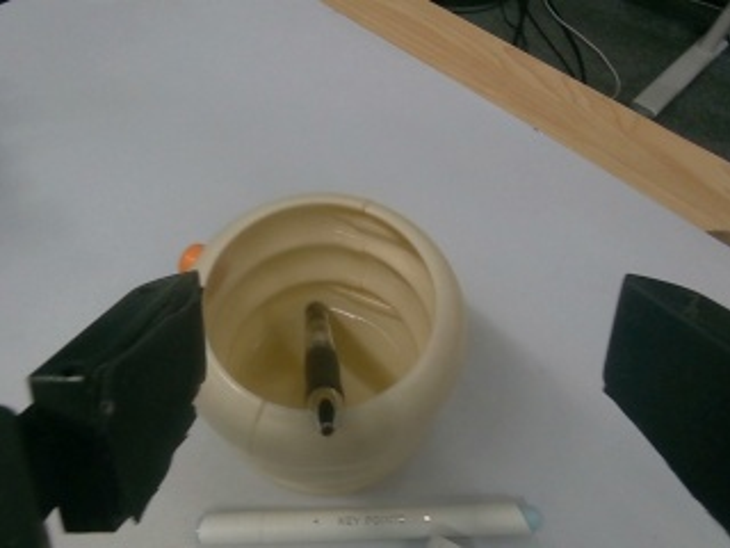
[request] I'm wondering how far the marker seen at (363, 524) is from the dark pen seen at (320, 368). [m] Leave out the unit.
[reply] 0.093
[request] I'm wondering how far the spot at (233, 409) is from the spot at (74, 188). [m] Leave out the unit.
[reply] 0.235
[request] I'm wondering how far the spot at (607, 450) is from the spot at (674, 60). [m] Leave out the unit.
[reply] 1.562
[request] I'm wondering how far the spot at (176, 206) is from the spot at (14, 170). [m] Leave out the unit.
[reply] 0.114
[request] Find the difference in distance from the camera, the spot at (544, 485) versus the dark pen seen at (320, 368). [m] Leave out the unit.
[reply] 0.074
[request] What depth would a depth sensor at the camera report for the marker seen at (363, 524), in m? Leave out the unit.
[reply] 0.209
